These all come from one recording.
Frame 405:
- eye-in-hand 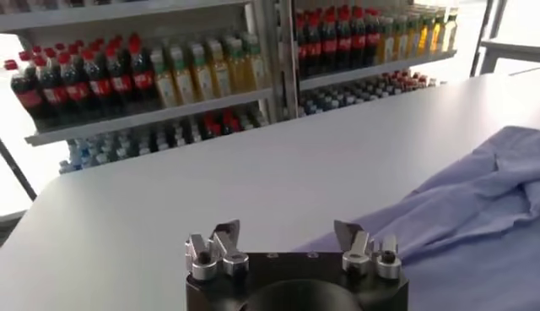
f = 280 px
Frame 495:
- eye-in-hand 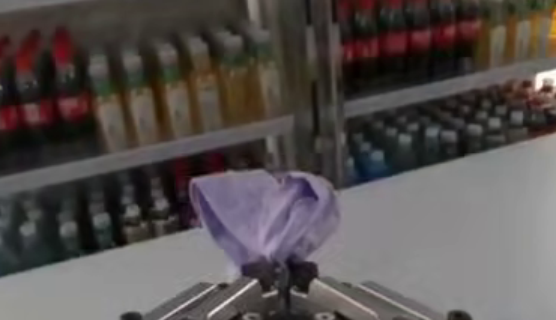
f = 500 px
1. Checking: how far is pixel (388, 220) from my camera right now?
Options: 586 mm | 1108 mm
586 mm
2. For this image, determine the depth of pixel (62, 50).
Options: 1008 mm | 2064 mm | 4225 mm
1008 mm
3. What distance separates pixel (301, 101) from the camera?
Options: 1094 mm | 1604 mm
1094 mm
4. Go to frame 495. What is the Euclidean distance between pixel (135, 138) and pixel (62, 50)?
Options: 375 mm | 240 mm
240 mm
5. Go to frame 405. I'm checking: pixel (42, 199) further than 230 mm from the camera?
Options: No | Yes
Yes
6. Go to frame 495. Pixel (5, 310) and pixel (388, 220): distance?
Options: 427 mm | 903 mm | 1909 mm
427 mm
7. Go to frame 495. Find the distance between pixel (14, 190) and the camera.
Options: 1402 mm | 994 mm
994 mm
